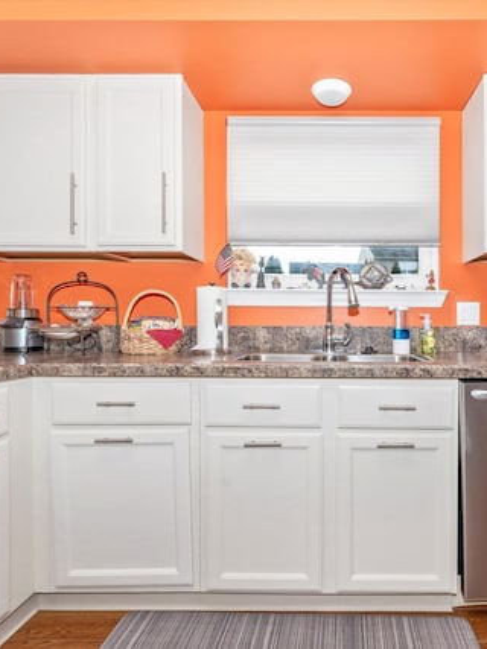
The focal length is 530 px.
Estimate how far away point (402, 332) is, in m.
2.40
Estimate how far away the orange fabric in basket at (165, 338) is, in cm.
233.0
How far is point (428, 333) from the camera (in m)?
2.44
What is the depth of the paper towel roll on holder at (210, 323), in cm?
240.4
